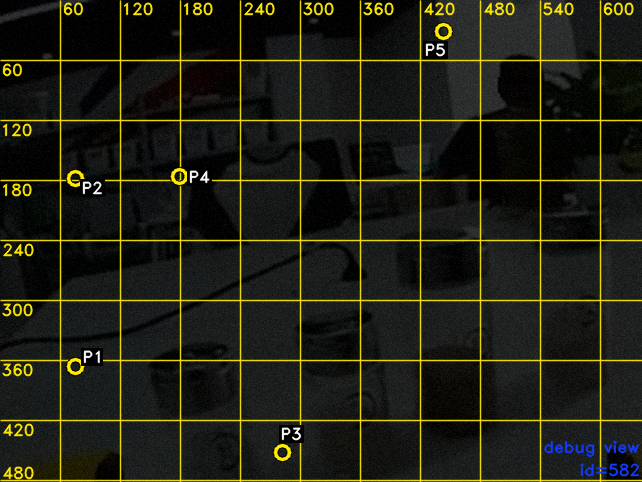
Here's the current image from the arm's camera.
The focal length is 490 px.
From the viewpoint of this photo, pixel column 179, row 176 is five thousand ten millimetres away.
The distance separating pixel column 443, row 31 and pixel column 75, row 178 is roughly four thousand thirty-four millimetres.
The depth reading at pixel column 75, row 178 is four thousand seven hundred seventy-four millimetres.
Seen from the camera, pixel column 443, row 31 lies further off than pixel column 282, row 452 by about three thousand nine hundred forty-eight millimetres.
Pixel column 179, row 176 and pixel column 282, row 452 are five thousand seven millimetres apart.
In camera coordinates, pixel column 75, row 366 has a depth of five hundred two millimetres.
